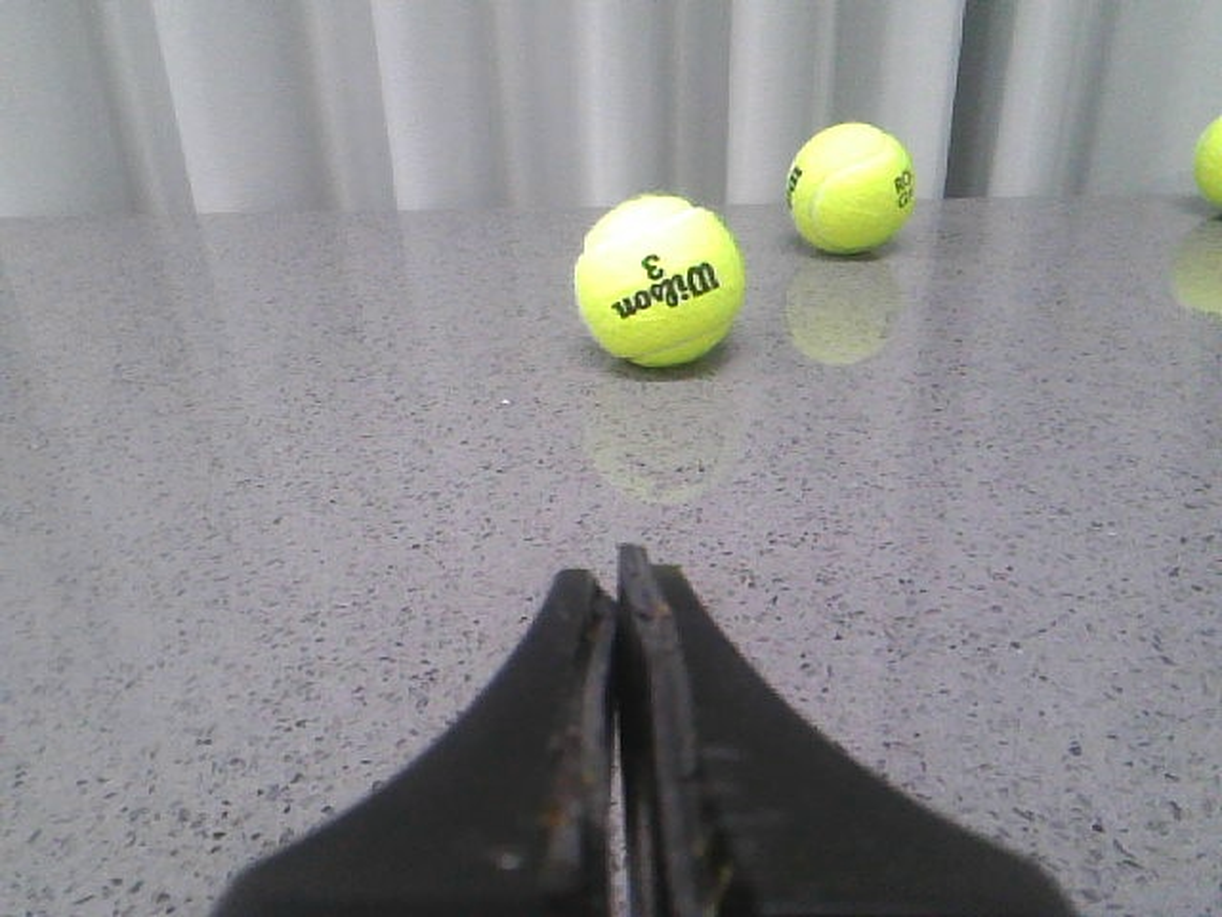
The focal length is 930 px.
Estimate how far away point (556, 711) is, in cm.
8.3
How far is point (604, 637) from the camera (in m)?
0.108
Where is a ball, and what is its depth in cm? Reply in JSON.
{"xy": [659, 276], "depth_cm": 35.6}
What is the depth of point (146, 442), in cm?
35.0
